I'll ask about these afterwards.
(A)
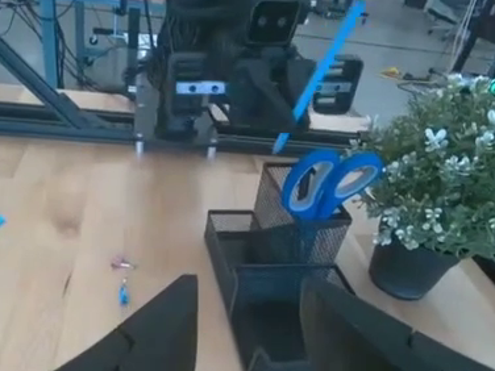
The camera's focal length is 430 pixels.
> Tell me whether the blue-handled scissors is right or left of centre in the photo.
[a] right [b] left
a
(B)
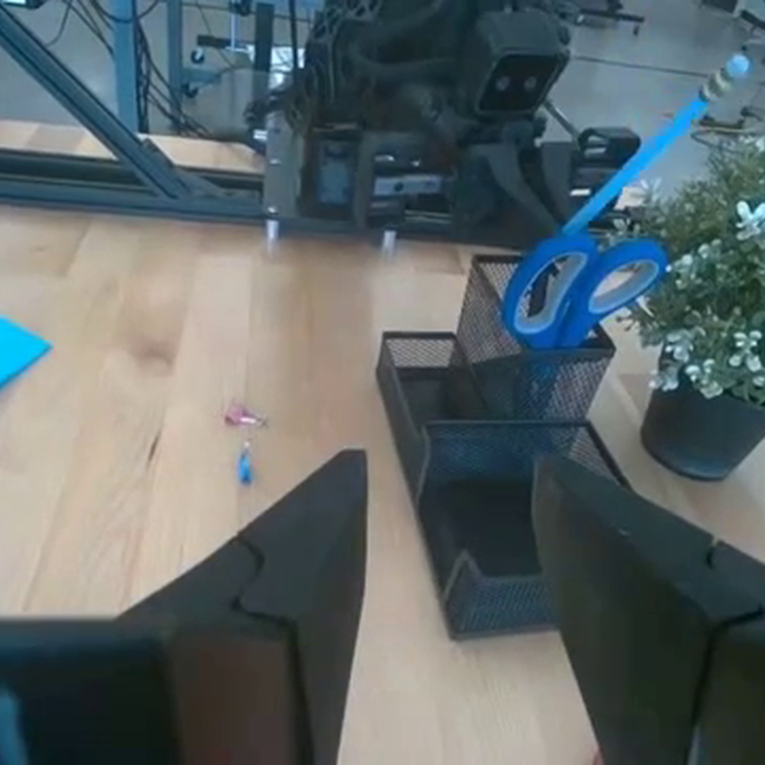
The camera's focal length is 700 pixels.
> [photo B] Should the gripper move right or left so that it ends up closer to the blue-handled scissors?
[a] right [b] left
a
